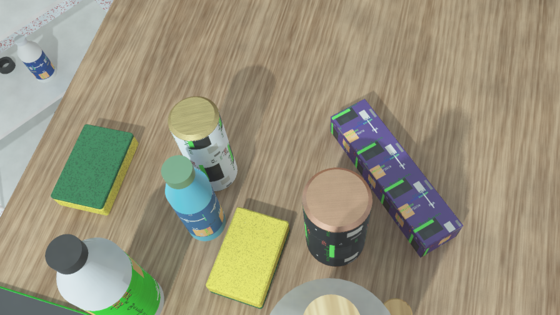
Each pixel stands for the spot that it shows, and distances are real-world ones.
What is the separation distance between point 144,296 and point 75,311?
110 mm

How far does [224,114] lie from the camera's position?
0.700 m

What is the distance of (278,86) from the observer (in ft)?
2.343

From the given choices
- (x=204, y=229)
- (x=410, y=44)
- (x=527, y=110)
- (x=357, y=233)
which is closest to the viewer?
(x=357, y=233)

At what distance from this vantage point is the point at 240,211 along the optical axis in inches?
23.93

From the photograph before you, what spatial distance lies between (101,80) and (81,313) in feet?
1.045

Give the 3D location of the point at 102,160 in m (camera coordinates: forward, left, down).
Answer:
(0.652, 0.215, 0.004)

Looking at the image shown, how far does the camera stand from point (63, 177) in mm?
646

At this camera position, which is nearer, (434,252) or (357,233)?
(357,233)

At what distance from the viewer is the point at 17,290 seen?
612 millimetres

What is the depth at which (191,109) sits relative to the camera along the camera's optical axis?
1.794ft

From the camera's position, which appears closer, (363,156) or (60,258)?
(60,258)

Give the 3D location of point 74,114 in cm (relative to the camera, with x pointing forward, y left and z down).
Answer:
(71.9, 27.5, -5.8)

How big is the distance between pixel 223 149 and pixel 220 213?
2.88 inches

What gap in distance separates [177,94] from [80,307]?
1.088 ft

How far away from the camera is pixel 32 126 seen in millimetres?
1840

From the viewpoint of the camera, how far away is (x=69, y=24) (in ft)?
5.477

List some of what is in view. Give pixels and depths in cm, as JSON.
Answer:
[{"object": "box", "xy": [395, 178], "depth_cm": 60.0}, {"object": "sponge", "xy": [249, 257], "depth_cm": 58.2}, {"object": "bottle", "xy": [192, 198], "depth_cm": 52.7}]
